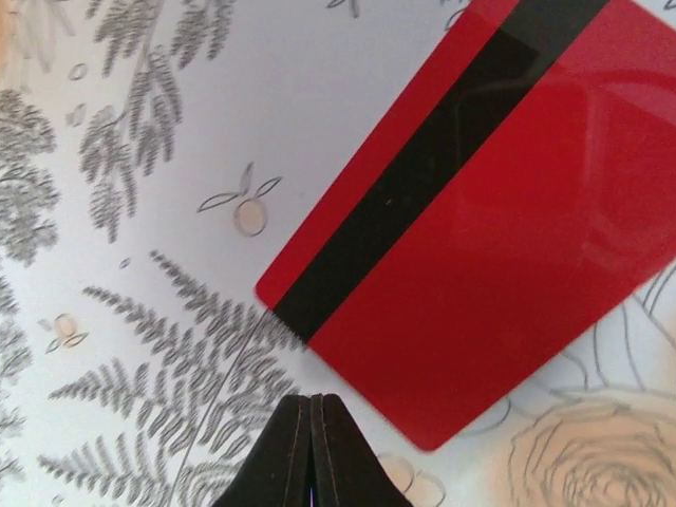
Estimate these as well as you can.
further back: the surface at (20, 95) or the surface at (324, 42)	The surface at (20, 95).
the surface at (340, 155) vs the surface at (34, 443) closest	The surface at (340, 155).
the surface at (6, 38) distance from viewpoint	4 inches.
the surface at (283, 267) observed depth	4 inches.
